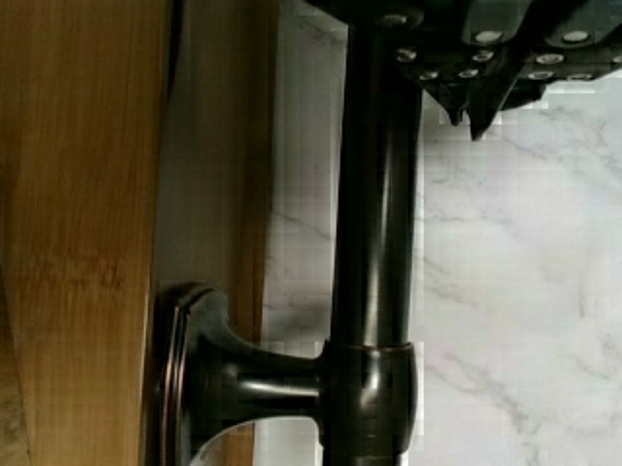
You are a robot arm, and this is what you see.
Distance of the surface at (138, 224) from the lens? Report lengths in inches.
About 4.7 in

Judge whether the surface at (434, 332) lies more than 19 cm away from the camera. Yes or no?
Yes

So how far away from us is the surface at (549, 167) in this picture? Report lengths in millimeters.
About 232 mm

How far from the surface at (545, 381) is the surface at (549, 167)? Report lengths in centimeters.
About 8.4 cm

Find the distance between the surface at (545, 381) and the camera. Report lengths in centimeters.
About 23.1 cm

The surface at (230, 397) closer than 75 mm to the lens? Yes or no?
No

